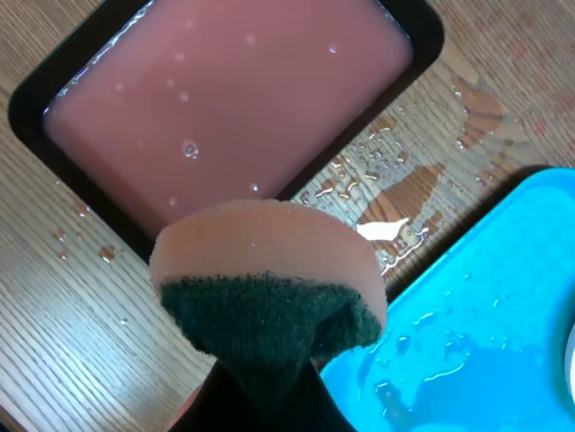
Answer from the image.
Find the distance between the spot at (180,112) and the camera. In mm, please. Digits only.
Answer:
296
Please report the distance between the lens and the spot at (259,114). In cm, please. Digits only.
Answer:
30.3
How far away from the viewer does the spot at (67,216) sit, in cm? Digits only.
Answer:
29.9
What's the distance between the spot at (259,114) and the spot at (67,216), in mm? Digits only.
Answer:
173
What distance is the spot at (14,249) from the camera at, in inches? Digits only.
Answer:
11.6
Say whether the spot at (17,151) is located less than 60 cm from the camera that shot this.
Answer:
yes
